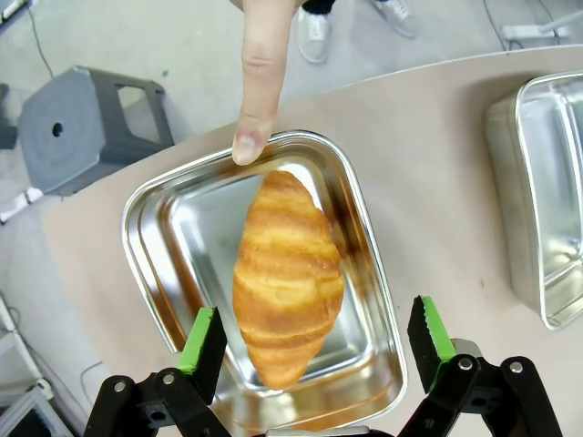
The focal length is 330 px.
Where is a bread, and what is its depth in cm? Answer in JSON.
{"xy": [284, 279], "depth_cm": 17.7}
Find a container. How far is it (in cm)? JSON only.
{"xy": [373, 272], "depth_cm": 17.2}
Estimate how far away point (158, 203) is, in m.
0.188
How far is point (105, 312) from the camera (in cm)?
22.5
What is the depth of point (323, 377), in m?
0.233
